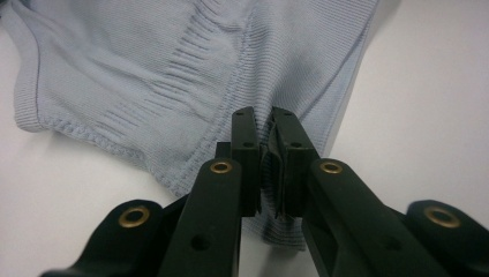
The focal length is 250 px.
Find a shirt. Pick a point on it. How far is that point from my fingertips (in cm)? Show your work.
Where the fingertips would meet: at (266, 143), depth ≈ 11.2 cm
Shirt: at (173, 69), depth ≈ 12.1 cm
Ahead = object depth - fingertip depth = 12.1 - 11.2 = 0.9 cm
Right of the fingertips ≈ -4.4 cm
Down from the fingertips ≈ -3.5 cm
Total distance = sqrt(ahead^2 + right^2 + down^2) = sqrt(0.9^2 + (-4.4)^2 + (-3.5)^2) = 5.7 cm
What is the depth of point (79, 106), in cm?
10.6
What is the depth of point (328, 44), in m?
0.126
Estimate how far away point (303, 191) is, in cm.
8.1
